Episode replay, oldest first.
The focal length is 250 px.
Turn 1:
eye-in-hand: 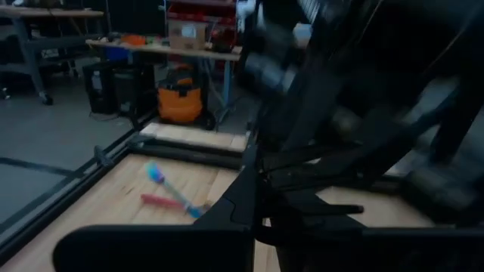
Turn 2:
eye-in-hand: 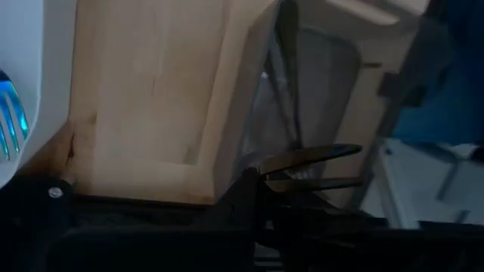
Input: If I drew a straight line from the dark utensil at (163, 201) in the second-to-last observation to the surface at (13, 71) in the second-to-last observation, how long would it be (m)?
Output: The dark utensil at (163, 201) in the second-to-last observation and the surface at (13, 71) in the second-to-last observation sit about 3.49 m from each other.
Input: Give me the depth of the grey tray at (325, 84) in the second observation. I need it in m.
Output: From where the picture was taken, the grey tray at (325, 84) in the second observation is about 0.26 m away.
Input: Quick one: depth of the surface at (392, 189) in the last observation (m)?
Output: From the lens, the surface at (392, 189) in the last observation is about 0.26 m away.
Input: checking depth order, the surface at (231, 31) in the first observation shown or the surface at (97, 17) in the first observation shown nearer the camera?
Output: Looking at the surface at (231, 31) in the first observation shown and the surface at (97, 17) in the first observation shown, what sits nearer the lens is the surface at (231, 31) in the first observation shown.
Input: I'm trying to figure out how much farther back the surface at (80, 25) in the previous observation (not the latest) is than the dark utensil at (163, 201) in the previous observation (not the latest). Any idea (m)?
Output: Depth-wise, the surface at (80, 25) in the previous observation (not the latest) exceeds the dark utensil at (163, 201) in the previous observation (not the latest) by 2.84 m.
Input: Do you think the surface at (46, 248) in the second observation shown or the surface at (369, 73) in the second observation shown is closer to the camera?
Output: For the surface at (46, 248) in the second observation shown versus the surface at (369, 73) in the second observation shown, closer to the camera is the surface at (46, 248) in the second observation shown.
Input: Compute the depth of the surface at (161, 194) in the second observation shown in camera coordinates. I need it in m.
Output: The z-distance from the camera to the surface at (161, 194) in the second observation shown is 0.25 m.
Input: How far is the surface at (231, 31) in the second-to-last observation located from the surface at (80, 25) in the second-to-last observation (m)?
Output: The distance separating the surface at (231, 31) in the second-to-last observation and the surface at (80, 25) in the second-to-last observation is roughly 2.17 m.
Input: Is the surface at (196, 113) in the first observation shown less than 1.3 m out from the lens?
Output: no
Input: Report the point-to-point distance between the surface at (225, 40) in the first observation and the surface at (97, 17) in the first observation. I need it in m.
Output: In the real scene, the surface at (225, 40) in the first observation and the surface at (97, 17) in the first observation are separated by 2.06 m, point to point.
